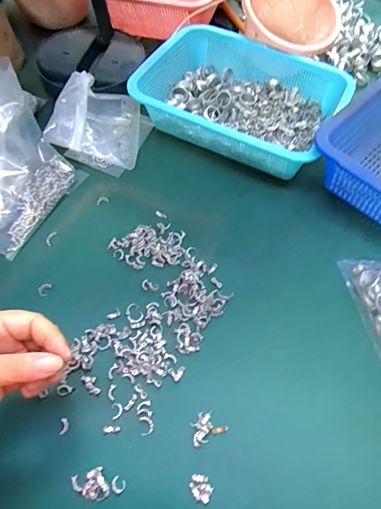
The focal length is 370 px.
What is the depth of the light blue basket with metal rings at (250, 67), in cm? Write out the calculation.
Endpoints: (129, 78), (319, 156)
Physical size ≈ 29.4 cm
Size in the image = √((319 − 129)² + (156 − 78)²) = 205 px
Depth = focal length × physical size ÷ size in the image = 370 × 29.4 ÷ 205 = 53.1 cm
